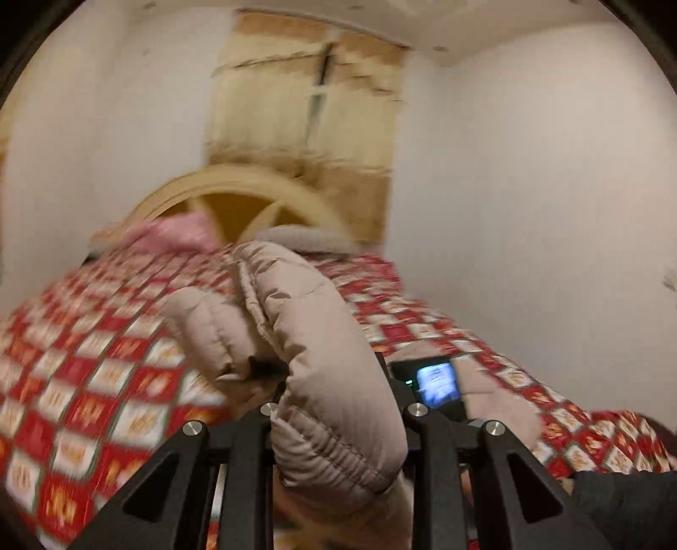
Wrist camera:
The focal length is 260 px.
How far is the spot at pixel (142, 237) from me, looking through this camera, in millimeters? about 1114 mm
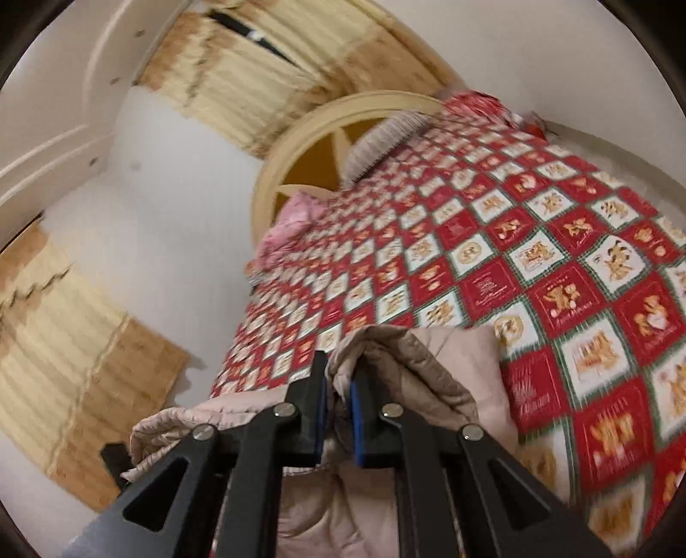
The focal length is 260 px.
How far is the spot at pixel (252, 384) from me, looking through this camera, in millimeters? about 736 mm
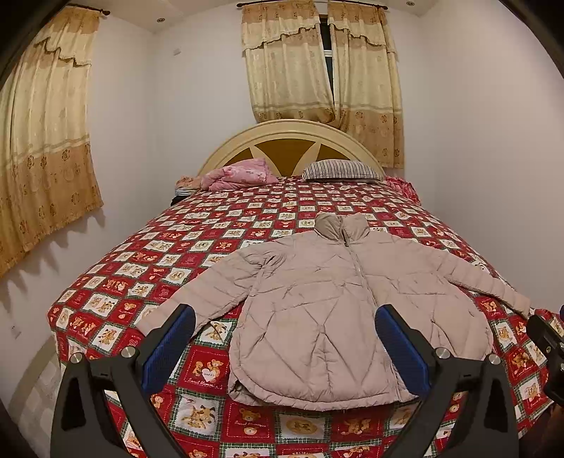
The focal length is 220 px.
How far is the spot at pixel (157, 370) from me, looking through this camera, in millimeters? about 65 mm
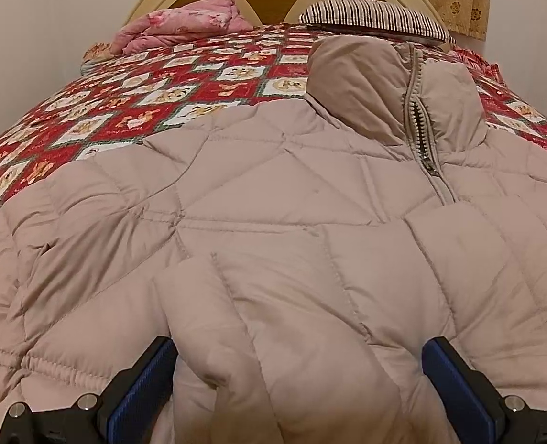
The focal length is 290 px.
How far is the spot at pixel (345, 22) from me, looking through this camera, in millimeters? about 945 mm
